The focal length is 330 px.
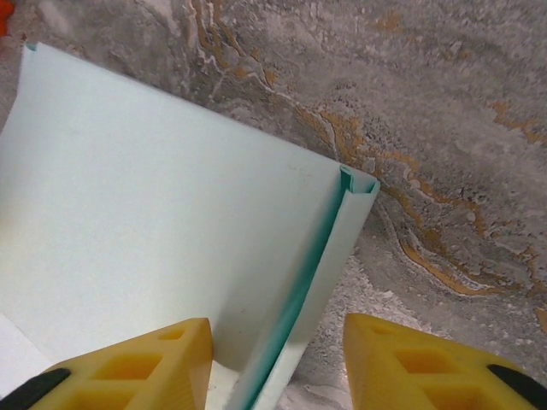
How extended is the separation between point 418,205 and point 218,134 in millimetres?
72

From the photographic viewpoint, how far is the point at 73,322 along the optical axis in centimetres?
12.7

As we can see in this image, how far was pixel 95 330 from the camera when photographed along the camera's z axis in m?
0.122

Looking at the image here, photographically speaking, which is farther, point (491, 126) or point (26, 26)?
point (26, 26)

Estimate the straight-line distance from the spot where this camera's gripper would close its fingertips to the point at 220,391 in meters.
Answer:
0.027

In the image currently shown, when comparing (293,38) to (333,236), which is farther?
(293,38)

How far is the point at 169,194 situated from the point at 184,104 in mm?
30

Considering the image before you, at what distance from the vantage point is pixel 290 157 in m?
0.093

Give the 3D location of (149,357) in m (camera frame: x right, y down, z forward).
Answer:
(-0.027, 0.033, 0.072)

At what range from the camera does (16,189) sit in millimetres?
147

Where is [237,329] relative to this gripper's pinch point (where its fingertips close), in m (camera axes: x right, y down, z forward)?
(-0.012, 0.001, 0.004)

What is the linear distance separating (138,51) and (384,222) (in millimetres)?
148

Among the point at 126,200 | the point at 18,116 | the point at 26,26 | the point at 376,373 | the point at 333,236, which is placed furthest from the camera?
the point at 26,26

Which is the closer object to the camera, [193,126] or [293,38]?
[193,126]

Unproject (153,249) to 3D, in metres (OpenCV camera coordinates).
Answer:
(-0.041, 0.015, 0.112)

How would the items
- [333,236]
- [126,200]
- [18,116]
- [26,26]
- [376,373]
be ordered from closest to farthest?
1. [376,373]
2. [333,236]
3. [126,200]
4. [18,116]
5. [26,26]

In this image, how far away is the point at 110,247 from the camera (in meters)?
0.121

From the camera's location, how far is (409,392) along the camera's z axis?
56 millimetres

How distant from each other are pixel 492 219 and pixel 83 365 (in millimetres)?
119

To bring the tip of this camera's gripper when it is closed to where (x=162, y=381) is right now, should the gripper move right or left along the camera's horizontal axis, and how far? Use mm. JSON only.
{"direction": "left", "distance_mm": 21}

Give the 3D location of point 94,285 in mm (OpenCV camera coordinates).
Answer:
(-67, 30, 123)

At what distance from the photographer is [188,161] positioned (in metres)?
0.107

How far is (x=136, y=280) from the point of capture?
115 millimetres

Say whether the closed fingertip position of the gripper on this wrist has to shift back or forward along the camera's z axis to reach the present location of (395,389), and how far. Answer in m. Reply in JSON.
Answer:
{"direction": "back", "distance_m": 0.036}

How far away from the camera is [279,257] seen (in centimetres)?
9.2
